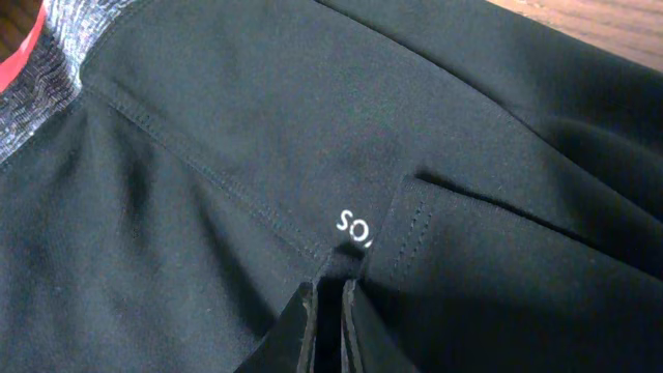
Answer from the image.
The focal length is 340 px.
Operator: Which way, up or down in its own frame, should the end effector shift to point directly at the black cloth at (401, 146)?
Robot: Move up.
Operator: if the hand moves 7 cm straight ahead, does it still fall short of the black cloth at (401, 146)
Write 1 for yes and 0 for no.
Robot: 0
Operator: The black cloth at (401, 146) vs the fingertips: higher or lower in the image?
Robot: The black cloth at (401, 146) is higher in the image.
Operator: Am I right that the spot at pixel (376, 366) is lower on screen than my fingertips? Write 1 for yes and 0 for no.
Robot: 1.
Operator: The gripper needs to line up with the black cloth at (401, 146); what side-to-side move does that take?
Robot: Just about 0.023 m right.
